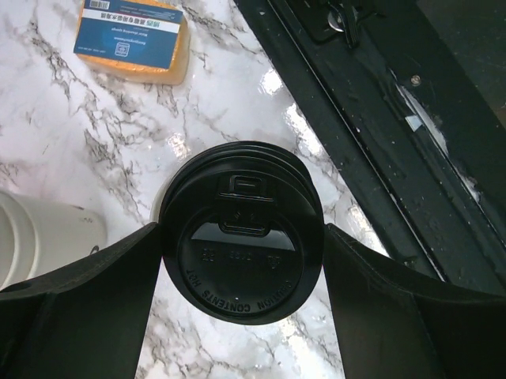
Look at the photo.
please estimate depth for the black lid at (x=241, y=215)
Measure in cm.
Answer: 14.3 centimetres
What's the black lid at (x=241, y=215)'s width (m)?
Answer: 0.075 metres
